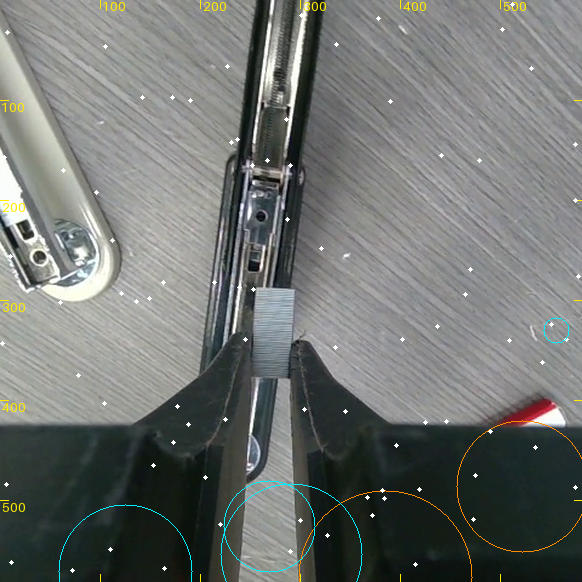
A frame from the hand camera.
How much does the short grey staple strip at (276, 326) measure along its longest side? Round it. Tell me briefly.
I make the short grey staple strip at (276, 326) about 3 cm.

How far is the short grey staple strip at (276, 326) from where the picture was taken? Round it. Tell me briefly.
Its depth is about 15 cm.

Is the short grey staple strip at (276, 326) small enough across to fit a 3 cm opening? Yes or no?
Yes

